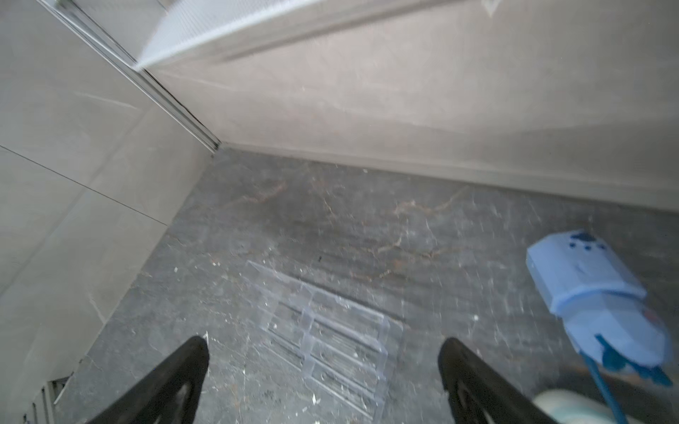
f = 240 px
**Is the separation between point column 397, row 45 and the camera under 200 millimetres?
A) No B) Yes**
A)

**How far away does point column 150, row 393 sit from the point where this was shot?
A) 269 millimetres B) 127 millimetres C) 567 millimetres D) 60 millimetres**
D)

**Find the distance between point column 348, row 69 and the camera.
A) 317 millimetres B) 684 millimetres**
A)

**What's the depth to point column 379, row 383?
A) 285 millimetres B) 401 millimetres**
A)

